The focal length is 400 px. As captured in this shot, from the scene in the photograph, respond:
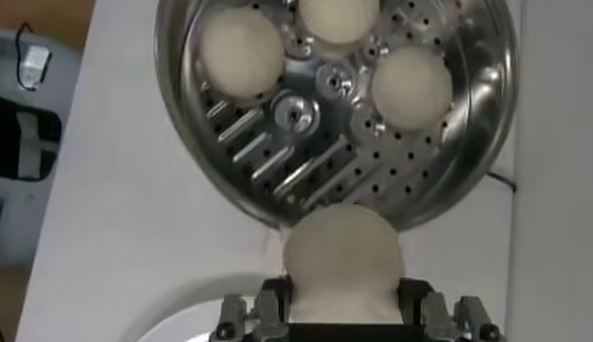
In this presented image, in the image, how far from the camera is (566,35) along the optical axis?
481 mm

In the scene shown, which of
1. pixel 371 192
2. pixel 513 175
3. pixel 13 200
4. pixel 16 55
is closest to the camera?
pixel 371 192

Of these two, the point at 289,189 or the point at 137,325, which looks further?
the point at 137,325

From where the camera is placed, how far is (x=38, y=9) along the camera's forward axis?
1314mm

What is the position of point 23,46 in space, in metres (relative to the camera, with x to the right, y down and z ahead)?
(-0.676, -0.306, 1.067)

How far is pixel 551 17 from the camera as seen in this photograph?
0.517 meters

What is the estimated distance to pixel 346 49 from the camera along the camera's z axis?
397 mm

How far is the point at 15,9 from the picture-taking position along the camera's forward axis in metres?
1.315

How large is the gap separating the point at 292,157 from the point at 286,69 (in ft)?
0.274

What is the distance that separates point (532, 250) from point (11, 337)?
1.259m

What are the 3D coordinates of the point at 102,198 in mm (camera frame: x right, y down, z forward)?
(-232, 34, 499)

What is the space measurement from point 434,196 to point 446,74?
0.113m

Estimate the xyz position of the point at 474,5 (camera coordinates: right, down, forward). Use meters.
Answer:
(0.164, -0.152, 0.367)

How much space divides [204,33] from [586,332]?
474mm

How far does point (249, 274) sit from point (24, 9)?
1.282 metres

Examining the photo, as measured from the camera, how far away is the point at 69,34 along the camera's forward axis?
50.96 inches

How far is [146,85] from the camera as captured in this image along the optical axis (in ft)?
1.742

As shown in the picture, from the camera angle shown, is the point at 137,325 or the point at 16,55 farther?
the point at 16,55

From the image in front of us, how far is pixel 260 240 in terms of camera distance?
0.504 m

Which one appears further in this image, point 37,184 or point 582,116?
point 37,184

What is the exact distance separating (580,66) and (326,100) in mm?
311

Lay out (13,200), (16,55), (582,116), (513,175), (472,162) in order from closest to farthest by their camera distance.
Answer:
(472,162) → (582,116) → (513,175) → (13,200) → (16,55)

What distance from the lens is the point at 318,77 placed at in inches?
15.36
